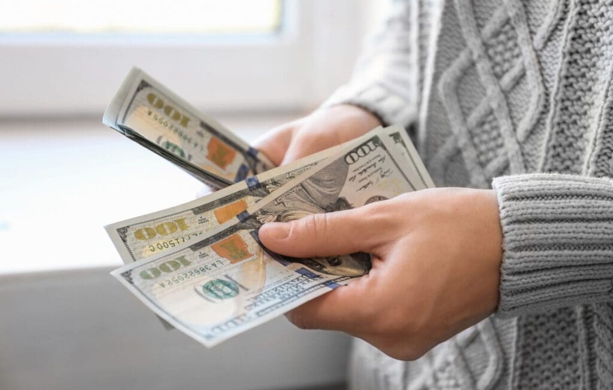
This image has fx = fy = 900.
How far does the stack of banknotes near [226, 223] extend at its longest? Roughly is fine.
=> Around 17 centimetres long.
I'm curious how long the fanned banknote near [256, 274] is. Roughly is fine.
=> Around 14 centimetres, longest side.
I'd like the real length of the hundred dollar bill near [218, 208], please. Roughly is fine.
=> That's around 16 centimetres.
